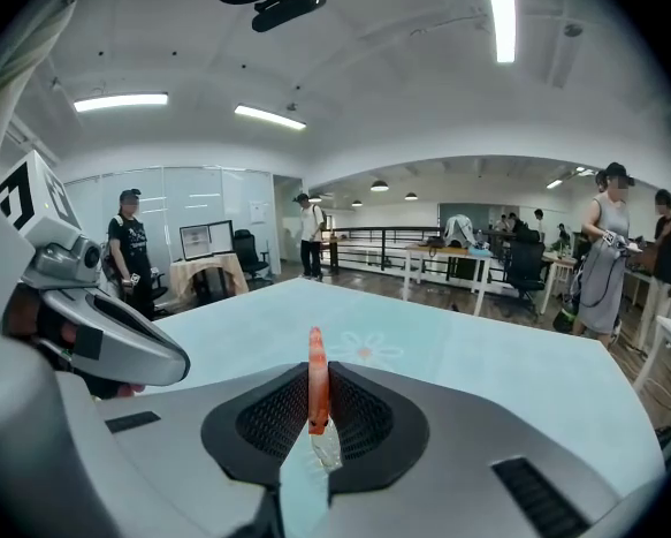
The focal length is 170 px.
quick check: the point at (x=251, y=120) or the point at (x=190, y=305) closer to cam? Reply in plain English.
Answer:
Of the point at (x=251, y=120) and the point at (x=190, y=305), the camera is closer to the point at (x=190, y=305).
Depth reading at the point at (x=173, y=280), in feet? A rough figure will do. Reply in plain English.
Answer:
From the look of it, the point at (x=173, y=280) is 6 ft from the camera.
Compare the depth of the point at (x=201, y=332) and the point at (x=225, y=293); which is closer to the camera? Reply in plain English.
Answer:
Between the point at (x=201, y=332) and the point at (x=225, y=293), the one more in the foreground is the point at (x=201, y=332).
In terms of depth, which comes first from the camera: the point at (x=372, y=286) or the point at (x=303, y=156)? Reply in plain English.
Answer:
Between the point at (x=372, y=286) and the point at (x=303, y=156), the one closer to the camera is the point at (x=372, y=286).
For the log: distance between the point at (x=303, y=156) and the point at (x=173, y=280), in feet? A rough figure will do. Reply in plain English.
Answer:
The point at (x=173, y=280) lies at a distance from the point at (x=303, y=156) of about 12 ft.
